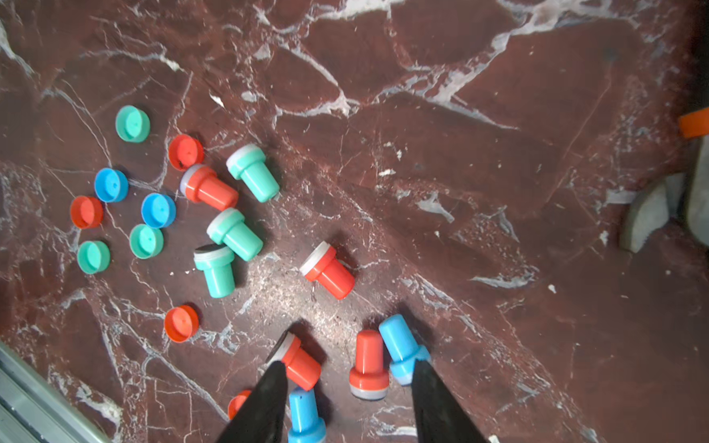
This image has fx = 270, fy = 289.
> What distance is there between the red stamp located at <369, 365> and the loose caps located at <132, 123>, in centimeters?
Approx. 25.9 cm.
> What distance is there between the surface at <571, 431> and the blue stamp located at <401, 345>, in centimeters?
Approx. 11.7 cm.
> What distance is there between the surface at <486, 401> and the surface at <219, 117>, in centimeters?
Approx. 27.2 cm.
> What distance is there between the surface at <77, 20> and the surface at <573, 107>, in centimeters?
Approx. 39.9 cm.
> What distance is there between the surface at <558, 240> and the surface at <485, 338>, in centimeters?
Approx. 7.4 cm.
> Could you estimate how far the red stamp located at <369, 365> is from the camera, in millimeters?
Approx. 174 mm.
